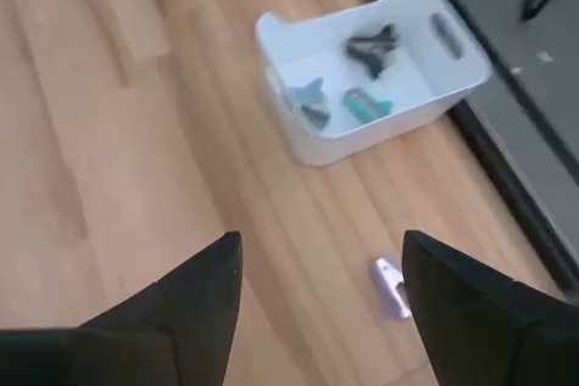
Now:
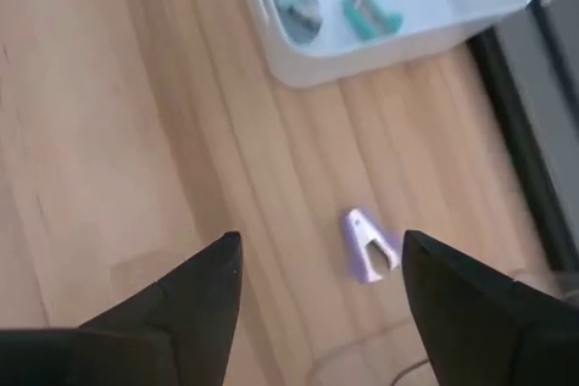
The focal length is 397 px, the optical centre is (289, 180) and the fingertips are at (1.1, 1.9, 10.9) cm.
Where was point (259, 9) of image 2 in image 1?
[281, 110]
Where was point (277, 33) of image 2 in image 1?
[298, 125]
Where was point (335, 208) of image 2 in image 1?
[364, 260]
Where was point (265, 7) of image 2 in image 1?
[286, 107]
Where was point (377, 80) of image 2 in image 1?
[381, 152]
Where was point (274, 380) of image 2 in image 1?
out of view
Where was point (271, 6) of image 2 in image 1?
[292, 105]
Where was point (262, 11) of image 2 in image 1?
[284, 111]
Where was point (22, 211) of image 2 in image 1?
[108, 286]
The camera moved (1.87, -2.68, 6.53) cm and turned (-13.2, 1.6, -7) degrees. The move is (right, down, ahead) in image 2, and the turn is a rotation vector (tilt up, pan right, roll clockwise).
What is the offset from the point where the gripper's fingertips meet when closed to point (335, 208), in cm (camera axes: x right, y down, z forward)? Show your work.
Same point in image 1: (364, 260)
Lens distortion: small
With the camera's turn undone = (364, 260) rotated by (13.2, -1.6, 7) degrees = (347, 175)
Parallax in y = 175 - 208 = -33 px
Pixels from centre = 175 - 180 = -5 px
Depth = (focal length * move down - pixels from centre * move ahead) / parallax = (397 * (-2.68) - (-5) * 6.53) / (-33) = (-1063.96 - (-32.65)) / (-33) = -1031.31 / (-33) = 31.3 cm
Right of the camera = (x - centre x) * depth / focal length = (335 - 289) * 31.3 / 397 = 3.6 cm
Down from the camera = (y - centre y) * depth / focal length = (208 - 180) * 31.3 / 397 = 2.2 cm
Offset = (right, down, depth) - fingertips = (3.6, 2.2, 31.3) - (1.1, 1.9, 10.9) = (2.5, 0.3, 20.4) cm
Between the fingers? no
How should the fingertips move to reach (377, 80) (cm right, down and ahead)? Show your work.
Same point in image 1: (381, 152)
Lens distortion: small, but the shift is too small to rely on once the turn is undone
Estimated depth: about 33.6 cm
Right of the camera = (x - centre x) * depth / focal length = (377 - 289) * 33.6 / 397 = 7.4 cm
Down from the camera = (y - centre y) * depth / focal length = (80 - 180) * 33.6 / 397 = -8.5 cm
Offset = (right, down, depth) - fingertips = (7.4, -8.5, 33.6) - (1.1, 1.9, 10.9) = (6.3, -10.4, 22.7) cm
Between the fingers? no
